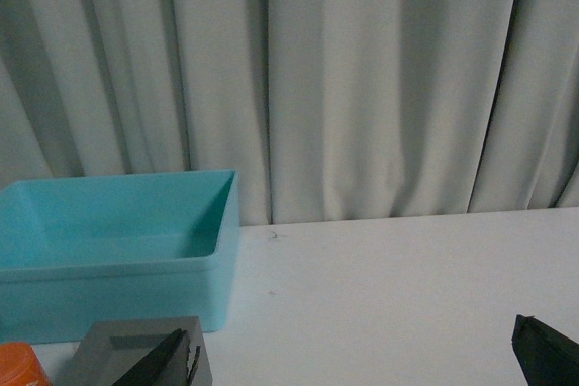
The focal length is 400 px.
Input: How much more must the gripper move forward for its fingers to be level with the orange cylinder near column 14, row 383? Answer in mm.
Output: 125
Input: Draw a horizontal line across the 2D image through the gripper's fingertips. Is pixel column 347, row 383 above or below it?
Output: below
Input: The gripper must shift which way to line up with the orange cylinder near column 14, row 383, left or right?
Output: left
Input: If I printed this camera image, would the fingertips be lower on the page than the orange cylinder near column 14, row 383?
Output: no
